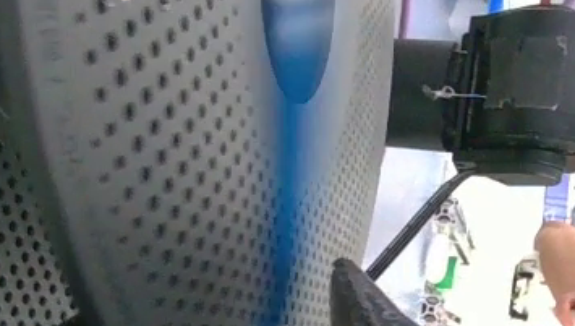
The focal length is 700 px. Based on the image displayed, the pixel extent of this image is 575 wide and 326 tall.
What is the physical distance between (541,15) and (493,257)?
0.80 meters

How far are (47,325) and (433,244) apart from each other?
663mm

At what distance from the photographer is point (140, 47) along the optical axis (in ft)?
0.29

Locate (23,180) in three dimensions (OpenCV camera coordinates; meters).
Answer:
(-0.067, 0.005, 0.176)

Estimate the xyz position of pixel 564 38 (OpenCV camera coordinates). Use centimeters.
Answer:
(13.2, -6.0, 33.7)

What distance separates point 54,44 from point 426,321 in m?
0.80

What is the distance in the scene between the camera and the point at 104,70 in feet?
0.26

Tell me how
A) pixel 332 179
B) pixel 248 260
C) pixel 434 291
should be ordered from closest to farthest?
pixel 248 260 → pixel 332 179 → pixel 434 291

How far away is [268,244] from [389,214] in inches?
18.12

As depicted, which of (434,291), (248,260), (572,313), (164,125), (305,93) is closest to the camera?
(164,125)

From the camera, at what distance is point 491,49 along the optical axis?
35.5 centimetres

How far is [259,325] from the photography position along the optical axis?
0.14 metres

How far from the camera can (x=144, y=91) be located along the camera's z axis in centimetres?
9.2

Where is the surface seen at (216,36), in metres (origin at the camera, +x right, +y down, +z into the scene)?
(-0.011, -0.020, 0.111)

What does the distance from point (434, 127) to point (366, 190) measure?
0.17 meters

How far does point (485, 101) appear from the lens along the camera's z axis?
0.36 meters

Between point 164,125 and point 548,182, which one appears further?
point 548,182

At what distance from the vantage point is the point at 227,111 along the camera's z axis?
11.9 centimetres

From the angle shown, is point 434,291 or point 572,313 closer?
point 434,291

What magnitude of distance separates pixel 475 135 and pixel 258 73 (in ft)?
0.82

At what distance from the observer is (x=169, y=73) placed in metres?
0.10

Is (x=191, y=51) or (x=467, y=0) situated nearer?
(x=191, y=51)

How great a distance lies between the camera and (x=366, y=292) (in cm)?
11.8
